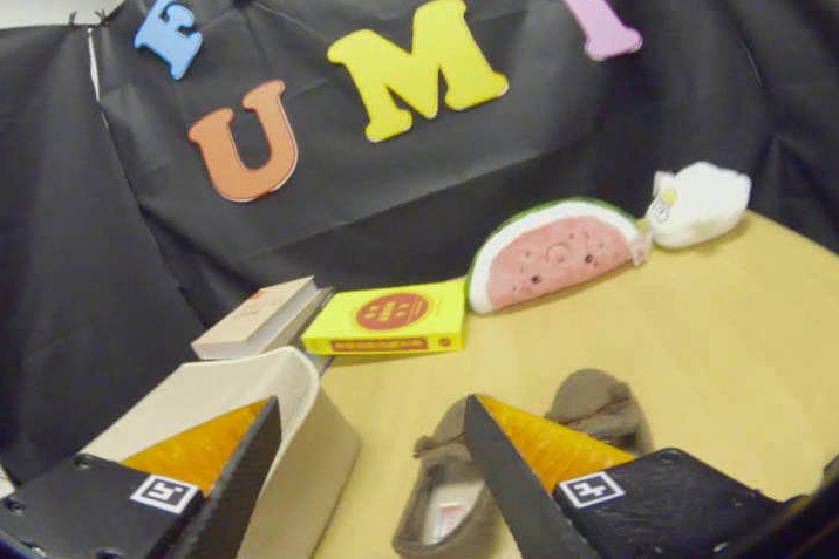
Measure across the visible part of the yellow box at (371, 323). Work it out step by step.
True size ≈ 26.4 cm
Endpoints: (304, 332), (466, 312)
Apparent size = √((466 − 304)² + (332 − 312)²) = 163 px
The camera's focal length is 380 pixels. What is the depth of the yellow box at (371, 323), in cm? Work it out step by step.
Distance = focal length × true size ÷ apparent size = 380 × 26.4 ÷ 163 = 61.5 cm
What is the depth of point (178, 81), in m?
0.955
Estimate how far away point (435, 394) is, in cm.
43.9
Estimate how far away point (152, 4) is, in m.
0.889
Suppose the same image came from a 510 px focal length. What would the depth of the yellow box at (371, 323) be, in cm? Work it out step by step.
Distance = focal length × true size ÷ apparent size = 510 × 26.4 ÷ 163 = 82.6 cm
